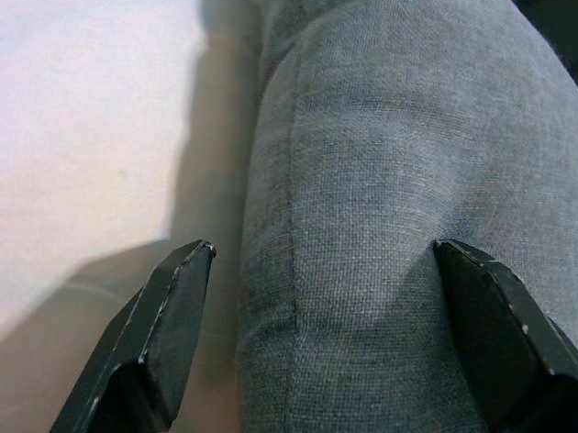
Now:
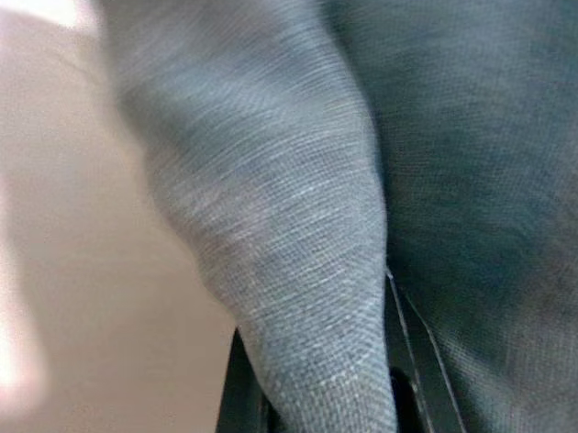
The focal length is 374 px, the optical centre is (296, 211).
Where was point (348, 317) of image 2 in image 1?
moved
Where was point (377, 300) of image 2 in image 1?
moved
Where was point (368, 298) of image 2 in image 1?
moved
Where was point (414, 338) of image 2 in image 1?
moved
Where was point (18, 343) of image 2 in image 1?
out of view
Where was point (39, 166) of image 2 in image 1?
out of view
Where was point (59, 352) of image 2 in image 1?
out of view
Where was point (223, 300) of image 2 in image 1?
moved
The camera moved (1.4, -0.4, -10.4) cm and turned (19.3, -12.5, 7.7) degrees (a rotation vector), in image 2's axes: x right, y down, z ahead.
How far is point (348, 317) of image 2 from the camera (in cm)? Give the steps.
Match in image 1: it moved, so can't triangulate
Depth by eye: about 5.9 cm
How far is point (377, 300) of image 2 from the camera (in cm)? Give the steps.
Match in image 1: it moved, so can't triangulate
Depth by eye: about 6.3 cm
